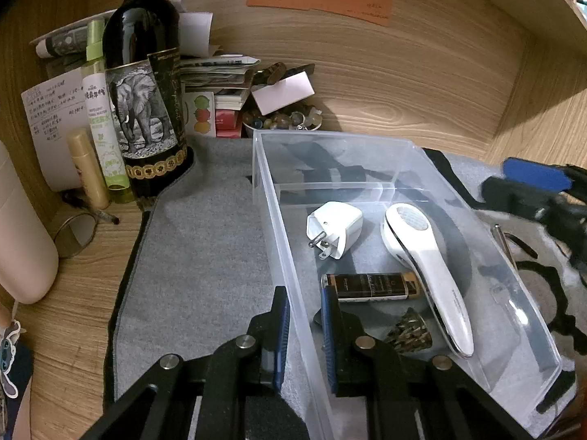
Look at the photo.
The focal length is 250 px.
The white plug adapter has a width of 4.8 cm.
The white plug adapter is at a depth of 18.8 cm.
Looking through the camera, the wine bottle is about 14.0 cm away.
Seen from the camera, the dark flat bar lies at a depth of 18.1 cm.
